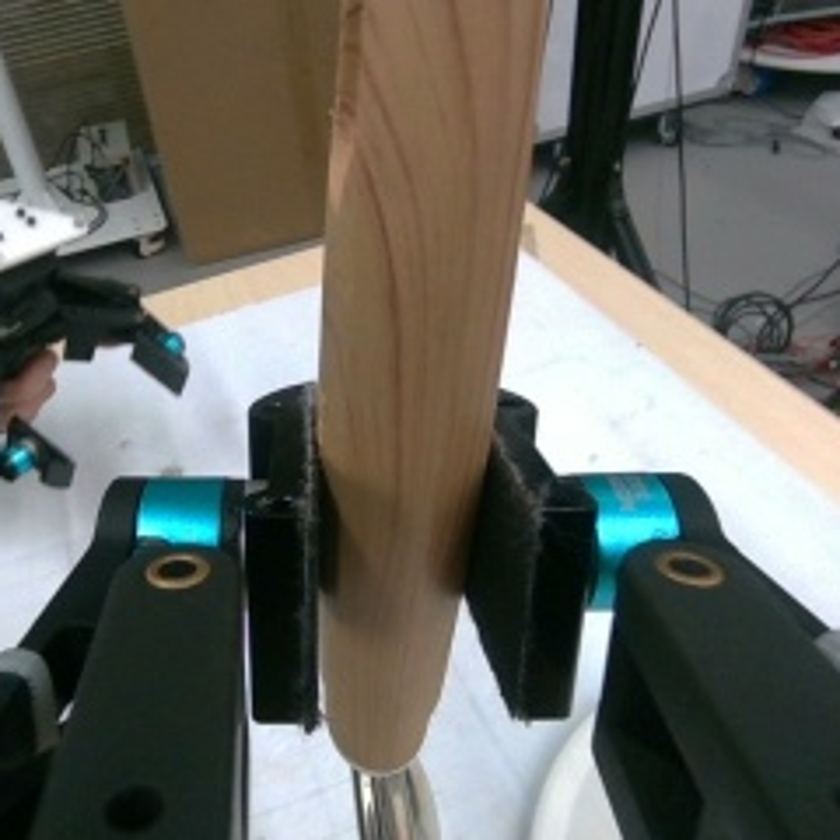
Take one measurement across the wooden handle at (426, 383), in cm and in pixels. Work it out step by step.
Physical size ≈ 1.9 cm
Edge pixels: (321, 374), (496, 390)
Size in the image = √((496 − 321)² + (390 − 374)²) = 176 px
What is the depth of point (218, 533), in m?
0.08
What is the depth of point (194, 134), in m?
1.84
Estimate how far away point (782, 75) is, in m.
2.44
